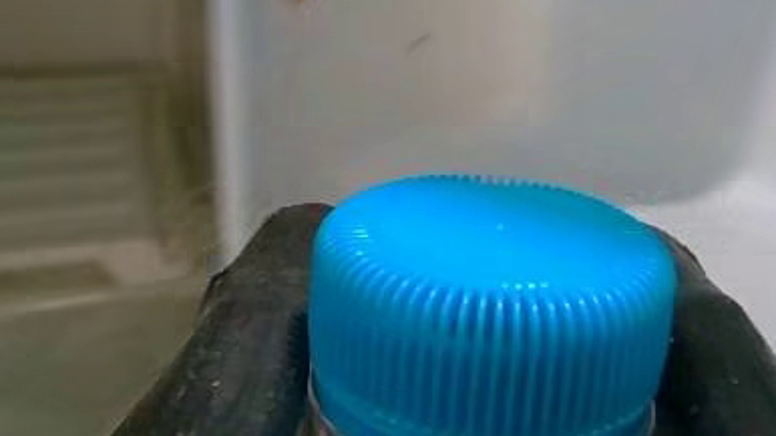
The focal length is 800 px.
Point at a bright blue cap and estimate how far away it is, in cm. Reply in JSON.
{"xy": [491, 314], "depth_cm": 5.8}
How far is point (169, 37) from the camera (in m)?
0.585
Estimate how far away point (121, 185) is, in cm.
43.9
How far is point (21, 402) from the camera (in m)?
0.412
